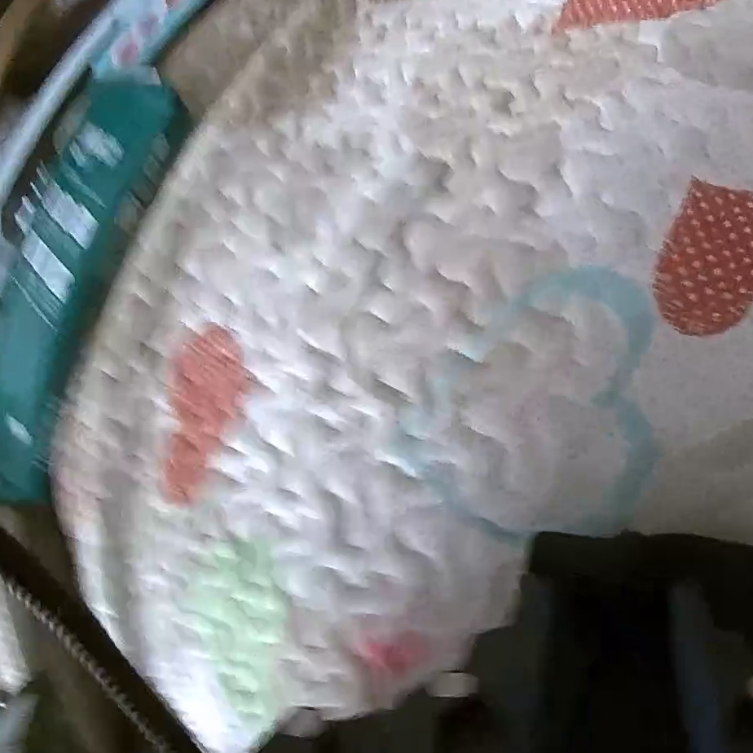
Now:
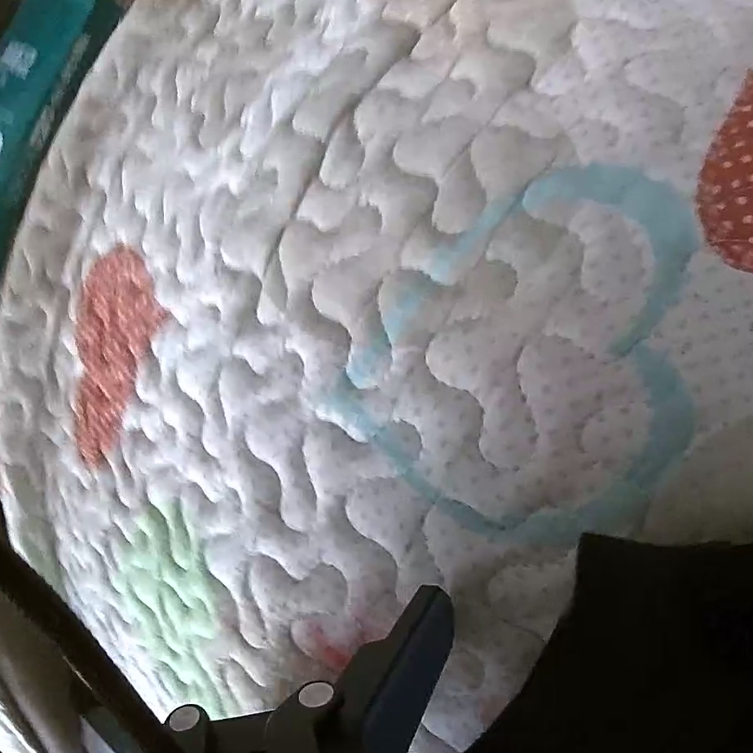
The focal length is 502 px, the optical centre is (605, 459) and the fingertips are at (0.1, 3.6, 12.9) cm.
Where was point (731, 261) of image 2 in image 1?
[680, 328]
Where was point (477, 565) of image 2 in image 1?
[501, 567]
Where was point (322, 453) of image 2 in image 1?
[381, 487]
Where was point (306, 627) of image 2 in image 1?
[358, 627]
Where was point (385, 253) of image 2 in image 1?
[431, 339]
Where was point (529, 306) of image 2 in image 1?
[536, 374]
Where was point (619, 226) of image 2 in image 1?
[598, 311]
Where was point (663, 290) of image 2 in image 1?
[630, 355]
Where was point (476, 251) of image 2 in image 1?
[497, 336]
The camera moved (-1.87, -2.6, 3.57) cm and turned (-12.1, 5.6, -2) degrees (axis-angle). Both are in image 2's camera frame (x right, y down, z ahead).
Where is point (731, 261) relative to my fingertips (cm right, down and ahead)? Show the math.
Same point in image 1: (680, 328)
Lens distortion: large, but it has little effect on this depth
With the camera's turn undone = (680, 328) rotated by (12.1, -5.6, 2) degrees = (641, 210)
Disparity in x = 641 − 731 = -90 px
Pixels from centre = 641 − 605 = 36 px
Depth = (focal length × move right − pixels from centre × move ahead) / disparity = (502 × (-1.87) − 36 × 3.57) / (-90) = (-938.74 − 128.52) / (-90) = -1067.26 / (-90) = 11.9 cm
Right of the camera ≈ 3.2 cm
Down from the camera ≈ -5.1 cm
Offset = (right, down, depth) − fingertips = (3.2, -5.1, 11.9) − (0.1, 3.6, 12.9) = (3.1, -8.7, -1.0) cm
Between the fingers? no
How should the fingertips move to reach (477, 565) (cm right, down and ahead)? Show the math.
Same point in image 1: (501, 567)
Lens distortion: small
With the camera's turn undone = (501, 567) rotated by (12.1, -5.6, 2) degrees = (449, 456)
Disparity in y = 456 − 565 = -109 px
Pixels from centre = 456 − 459 = -3 px
Depth = (focal length × move down − pixels from centre × move ahead) / disparity = (502 × (-2.6) − (-3) × 3.57) / (-109) = (-1305.2 − (-10.71)) / (-109) = -1294.49 / (-109) = 11.9 cm
Right of the camera ≈ -3.2 cm
Down from the camera ≈ 2.6 cm
Offset = (right, down, depth) − fingertips = (-3.2, 2.6, 11.9) − (0.1, 3.6, 12.9) = (-3.3, -1.0, -1.0) cm
Between the fingers? maybe
